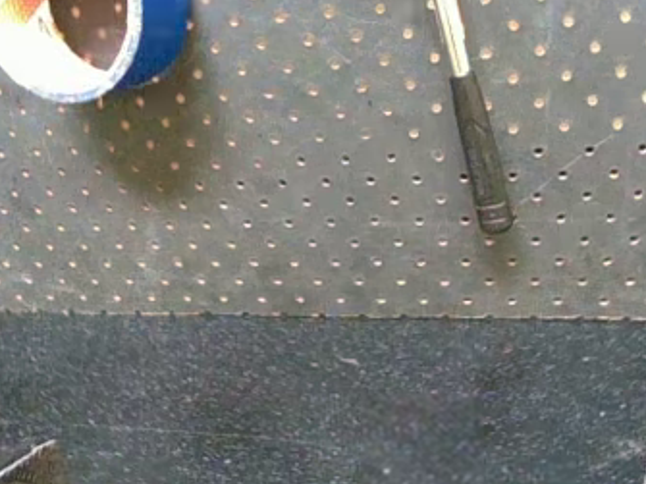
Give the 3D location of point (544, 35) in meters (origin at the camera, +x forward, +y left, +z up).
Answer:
(0.299, -0.107, 0.099)

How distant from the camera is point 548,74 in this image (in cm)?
30.6

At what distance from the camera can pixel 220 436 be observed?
1.064 ft

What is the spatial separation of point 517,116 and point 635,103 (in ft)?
0.18

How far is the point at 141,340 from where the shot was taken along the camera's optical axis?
0.41 meters

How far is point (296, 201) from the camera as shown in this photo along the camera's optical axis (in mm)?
370

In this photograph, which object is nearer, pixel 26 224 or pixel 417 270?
pixel 417 270

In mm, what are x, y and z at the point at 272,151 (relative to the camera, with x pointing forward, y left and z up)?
(360, 28, 51)

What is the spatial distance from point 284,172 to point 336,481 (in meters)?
0.17

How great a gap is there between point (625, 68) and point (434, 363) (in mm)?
180

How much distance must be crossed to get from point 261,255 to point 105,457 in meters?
0.14

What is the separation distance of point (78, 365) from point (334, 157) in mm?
205

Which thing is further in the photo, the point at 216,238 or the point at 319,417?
the point at 216,238

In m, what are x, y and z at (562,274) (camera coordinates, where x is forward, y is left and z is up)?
(0.349, -0.135, -0.019)

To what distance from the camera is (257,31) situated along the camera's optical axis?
33.2 cm

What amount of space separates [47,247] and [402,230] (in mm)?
239

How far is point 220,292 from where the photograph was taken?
0.41 m

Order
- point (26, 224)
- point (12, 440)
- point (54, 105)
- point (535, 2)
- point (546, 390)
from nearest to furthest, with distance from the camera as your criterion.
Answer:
point (535, 2) < point (546, 390) < point (12, 440) < point (54, 105) < point (26, 224)

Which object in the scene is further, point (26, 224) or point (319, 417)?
point (26, 224)

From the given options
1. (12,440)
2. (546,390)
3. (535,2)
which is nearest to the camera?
(535,2)

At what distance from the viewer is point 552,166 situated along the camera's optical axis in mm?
325

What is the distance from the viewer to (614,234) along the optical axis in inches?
13.08

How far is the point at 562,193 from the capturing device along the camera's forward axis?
12.99 inches
